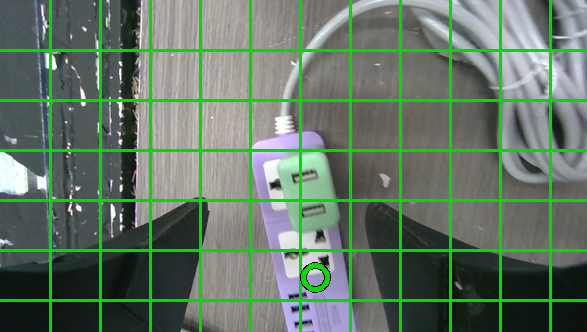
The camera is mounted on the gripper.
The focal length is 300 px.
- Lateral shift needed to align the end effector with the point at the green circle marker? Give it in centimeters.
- Something like 2.0 cm to the right.
